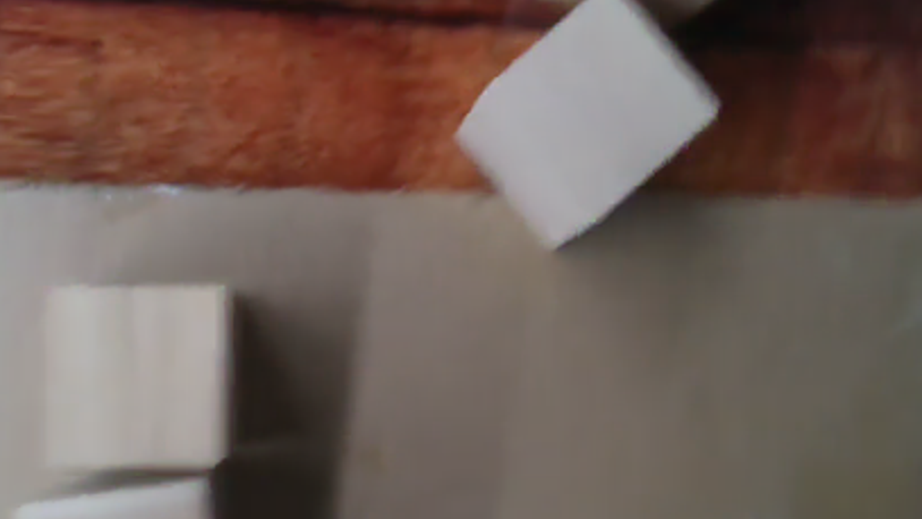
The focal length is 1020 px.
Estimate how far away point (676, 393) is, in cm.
42.5
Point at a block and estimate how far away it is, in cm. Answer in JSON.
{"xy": [592, 109], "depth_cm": 36.3}
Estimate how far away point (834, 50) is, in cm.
43.2
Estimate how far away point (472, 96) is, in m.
0.42
